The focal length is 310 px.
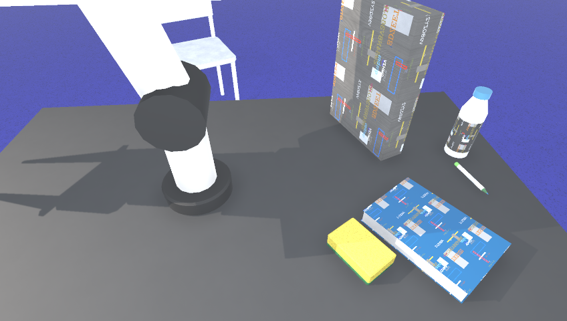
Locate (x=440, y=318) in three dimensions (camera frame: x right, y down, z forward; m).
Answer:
(0.220, 0.222, 0.441)

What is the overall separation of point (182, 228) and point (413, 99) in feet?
1.618

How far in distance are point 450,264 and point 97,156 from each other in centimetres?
72.9

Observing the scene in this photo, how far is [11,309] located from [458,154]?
84.2 cm

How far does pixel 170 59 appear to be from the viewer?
0.430m

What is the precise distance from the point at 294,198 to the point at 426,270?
0.829ft

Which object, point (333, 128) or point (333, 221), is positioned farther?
point (333, 128)

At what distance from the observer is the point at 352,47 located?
2.158ft

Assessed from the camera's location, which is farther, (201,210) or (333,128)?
(333,128)

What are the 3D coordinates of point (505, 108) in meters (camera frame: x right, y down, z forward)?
(1.651, -0.391, 2.343)

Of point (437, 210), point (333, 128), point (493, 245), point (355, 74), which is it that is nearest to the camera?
point (493, 245)

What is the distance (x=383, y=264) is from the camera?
47.3 centimetres

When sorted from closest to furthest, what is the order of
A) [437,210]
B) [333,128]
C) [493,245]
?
[493,245]
[437,210]
[333,128]

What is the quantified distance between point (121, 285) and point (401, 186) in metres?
0.503

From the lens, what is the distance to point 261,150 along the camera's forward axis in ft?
2.353

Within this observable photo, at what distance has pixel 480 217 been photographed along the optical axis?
0.572 m

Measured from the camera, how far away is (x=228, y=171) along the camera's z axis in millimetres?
617

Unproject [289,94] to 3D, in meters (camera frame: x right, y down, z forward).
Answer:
(0.046, -0.528, 2.521)

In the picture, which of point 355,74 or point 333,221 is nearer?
point 333,221

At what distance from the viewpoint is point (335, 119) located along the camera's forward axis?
2.647 feet

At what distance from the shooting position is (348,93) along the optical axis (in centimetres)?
72.0

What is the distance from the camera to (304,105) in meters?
0.856

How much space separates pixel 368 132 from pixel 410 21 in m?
0.252
